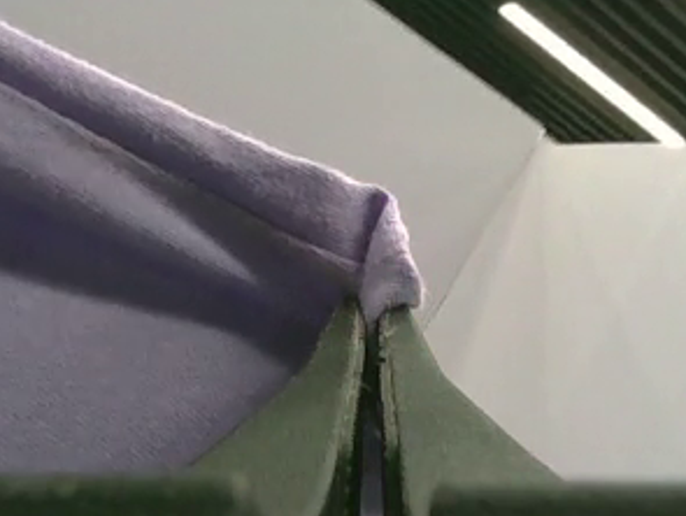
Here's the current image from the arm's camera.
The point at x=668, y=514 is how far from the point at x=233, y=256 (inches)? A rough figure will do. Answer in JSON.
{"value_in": 5}
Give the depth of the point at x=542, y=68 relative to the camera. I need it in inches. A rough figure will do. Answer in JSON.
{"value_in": 149}
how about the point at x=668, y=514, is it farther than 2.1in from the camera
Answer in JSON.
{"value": false}
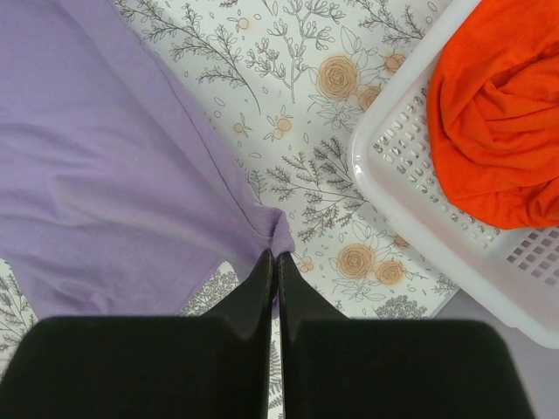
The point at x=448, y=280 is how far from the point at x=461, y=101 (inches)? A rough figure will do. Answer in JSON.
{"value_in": 8}
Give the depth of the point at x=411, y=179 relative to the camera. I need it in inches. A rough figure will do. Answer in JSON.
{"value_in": 13}
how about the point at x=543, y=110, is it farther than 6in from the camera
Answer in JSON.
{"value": true}
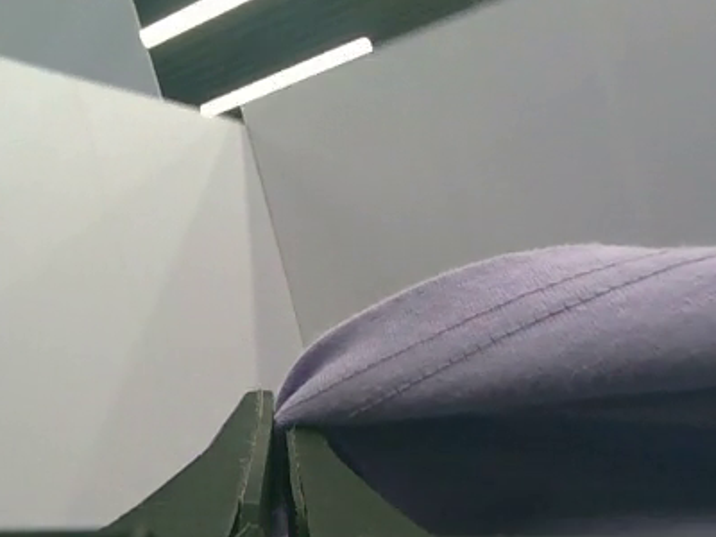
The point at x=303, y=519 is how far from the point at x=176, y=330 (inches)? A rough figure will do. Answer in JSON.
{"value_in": 20}
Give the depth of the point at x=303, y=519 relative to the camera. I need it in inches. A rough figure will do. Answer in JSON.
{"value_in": 3}
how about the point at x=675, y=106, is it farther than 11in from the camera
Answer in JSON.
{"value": true}
